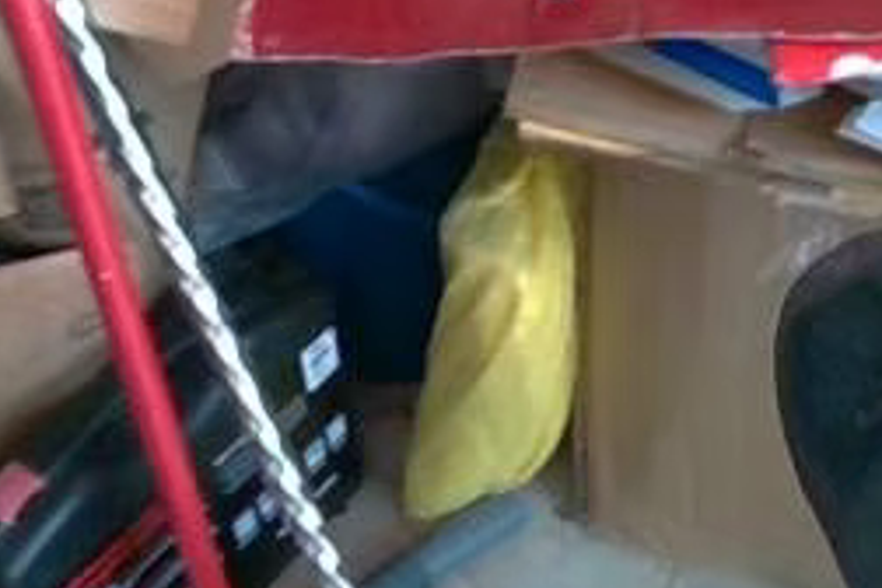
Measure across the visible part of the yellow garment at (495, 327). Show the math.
Real span ≈ 8.8 cm
Edge pixels: (439, 319), (574, 339)
Span in the image = √((574 - 439)² + (339 - 319)²) = 136 px
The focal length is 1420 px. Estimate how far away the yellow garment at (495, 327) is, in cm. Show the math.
Depth = focal length × real span / span in the image = 1420 × 8.8 / 136 = 91.9 cm
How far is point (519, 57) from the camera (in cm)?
60.3
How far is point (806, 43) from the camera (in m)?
0.494
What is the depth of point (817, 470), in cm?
9.7
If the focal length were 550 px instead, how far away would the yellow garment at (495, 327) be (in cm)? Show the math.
Depth = focal length × real span / span in the image = 550 × 8.8 / 136 = 35.6 cm
